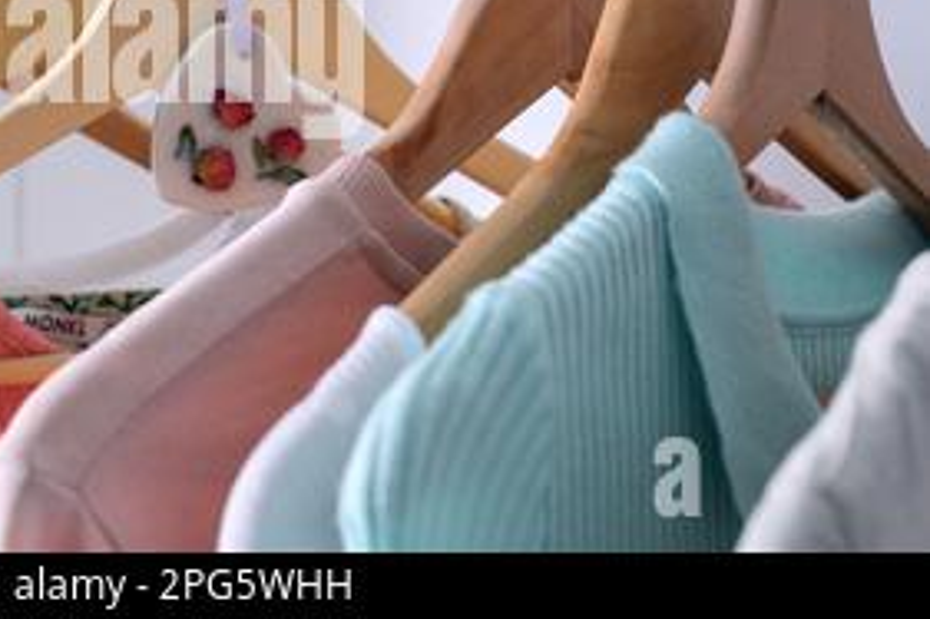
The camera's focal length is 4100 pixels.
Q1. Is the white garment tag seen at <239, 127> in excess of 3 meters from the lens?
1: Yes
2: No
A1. 2

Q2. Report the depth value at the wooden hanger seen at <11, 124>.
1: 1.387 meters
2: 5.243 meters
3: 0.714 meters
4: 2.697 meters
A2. 1

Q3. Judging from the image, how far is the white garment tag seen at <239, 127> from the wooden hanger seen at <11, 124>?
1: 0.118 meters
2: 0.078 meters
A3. 1

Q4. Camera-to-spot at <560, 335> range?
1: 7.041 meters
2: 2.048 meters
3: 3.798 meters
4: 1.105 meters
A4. 4

